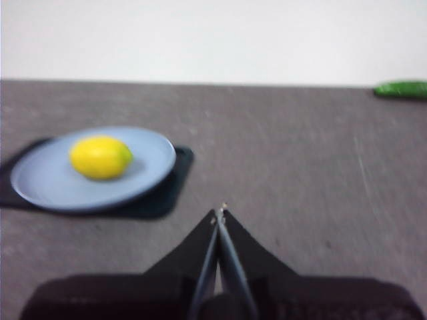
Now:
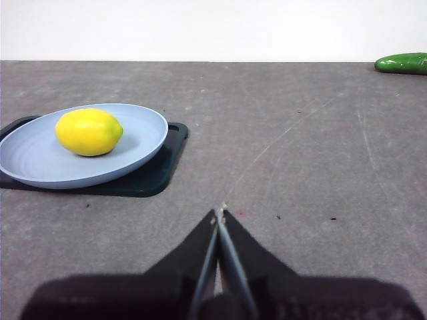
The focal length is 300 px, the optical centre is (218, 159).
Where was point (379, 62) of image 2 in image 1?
[377, 88]
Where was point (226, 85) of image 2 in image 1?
[230, 109]
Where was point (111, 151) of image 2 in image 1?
[121, 176]
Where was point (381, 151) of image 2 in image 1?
[376, 178]
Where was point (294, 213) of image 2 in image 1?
[292, 239]
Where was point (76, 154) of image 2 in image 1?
[88, 178]
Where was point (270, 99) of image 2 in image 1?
[271, 123]
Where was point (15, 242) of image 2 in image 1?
[32, 263]
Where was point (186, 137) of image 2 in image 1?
[191, 161]
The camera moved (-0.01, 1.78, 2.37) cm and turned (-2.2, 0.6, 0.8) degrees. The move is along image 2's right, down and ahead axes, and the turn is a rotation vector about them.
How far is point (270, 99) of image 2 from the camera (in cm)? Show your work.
In image 1: (271, 123)
Lens distortion: small
Corrected for the turn = (271, 123) rotated by (2.2, -0.6, -0.8) degrees = (267, 111)
Shift in y = 111 − 99 = 12 px
Pixels from centre = 111 − 159 = -48 px
Depth = (focal length × move down − pixels from centre × move ahead) / shift = (300 × 1.78 − (-48) × 2.37) / 12 = (534 − (-113.76)) / 12 = 647.76 / 12 = 54.0 cm
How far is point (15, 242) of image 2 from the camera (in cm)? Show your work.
In image 1: (32, 263)
Lens distortion: small
Corrected for the turn = (32, 263) rotated by (2.2, -0.6, -0.8) degrees = (31, 253)
Shift in x = 31 − 15 = 16 px
Pixels from centre = 31 − 218 = -187 px
Depth = (focal length × move right − pixels from centre × move ahead) / shift = (300 × (-0.01) − (-187) × 2.37) / 16 = (-3 − (-443.19)) / 16 = 440.19 / 16 = 27.5 cm
